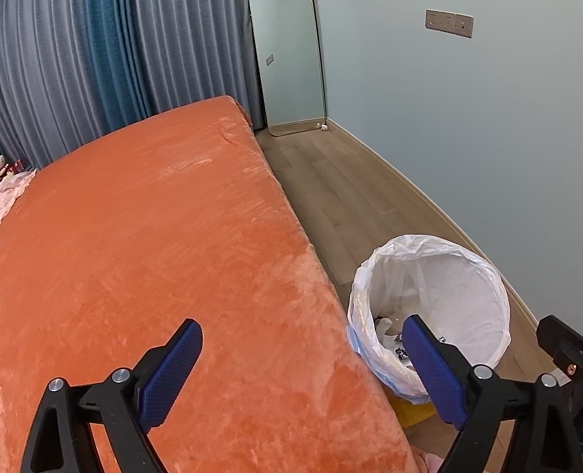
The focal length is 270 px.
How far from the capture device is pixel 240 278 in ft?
1.38

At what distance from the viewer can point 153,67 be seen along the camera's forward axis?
4.568ft

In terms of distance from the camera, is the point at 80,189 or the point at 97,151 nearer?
the point at 80,189

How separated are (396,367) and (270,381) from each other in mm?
154

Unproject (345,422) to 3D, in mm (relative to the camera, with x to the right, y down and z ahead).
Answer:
(61, 216, 249)

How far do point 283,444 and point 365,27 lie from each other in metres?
1.75

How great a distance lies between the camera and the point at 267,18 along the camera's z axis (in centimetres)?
145.3

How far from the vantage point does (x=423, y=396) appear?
0.847ft

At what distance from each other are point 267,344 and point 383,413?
0.18 metres

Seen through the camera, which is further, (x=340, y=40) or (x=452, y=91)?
(x=340, y=40)

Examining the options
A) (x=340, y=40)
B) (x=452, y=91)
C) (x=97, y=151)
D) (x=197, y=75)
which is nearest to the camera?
(x=452, y=91)

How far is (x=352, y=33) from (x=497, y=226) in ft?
4.52

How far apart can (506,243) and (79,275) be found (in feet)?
4.44

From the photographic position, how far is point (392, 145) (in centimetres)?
135.7

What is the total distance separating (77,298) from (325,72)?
208.7 cm

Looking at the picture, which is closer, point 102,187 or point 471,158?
point 102,187

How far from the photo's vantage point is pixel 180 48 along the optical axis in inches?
54.56

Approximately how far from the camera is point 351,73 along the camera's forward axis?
57.84 inches

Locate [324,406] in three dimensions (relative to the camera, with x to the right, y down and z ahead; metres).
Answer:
(0.037, 0.201, 0.265)

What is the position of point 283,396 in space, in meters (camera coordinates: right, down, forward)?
(-0.011, 0.193, 0.278)

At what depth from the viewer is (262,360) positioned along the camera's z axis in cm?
31.6

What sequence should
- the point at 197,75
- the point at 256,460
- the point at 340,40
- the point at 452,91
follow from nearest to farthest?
the point at 256,460, the point at 452,91, the point at 340,40, the point at 197,75

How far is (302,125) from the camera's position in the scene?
2045 mm
